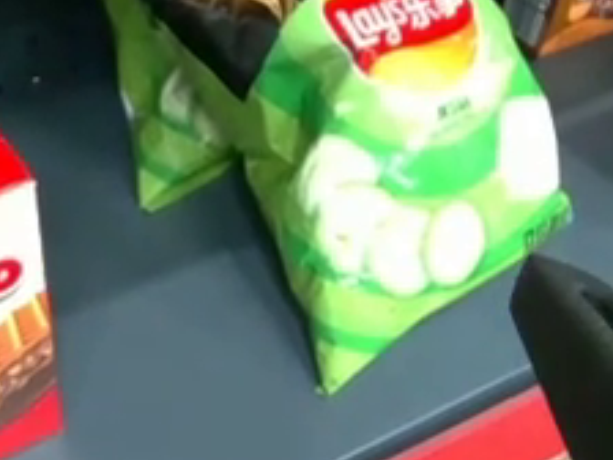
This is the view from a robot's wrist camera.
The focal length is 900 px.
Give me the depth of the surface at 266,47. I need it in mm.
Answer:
~372 millimeters
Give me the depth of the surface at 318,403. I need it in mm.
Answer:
~391 millimeters
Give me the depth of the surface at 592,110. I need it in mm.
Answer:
~550 millimeters
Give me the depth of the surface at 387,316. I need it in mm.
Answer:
~381 millimeters
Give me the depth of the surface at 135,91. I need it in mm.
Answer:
~460 millimeters
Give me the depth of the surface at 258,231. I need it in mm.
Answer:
~456 millimeters
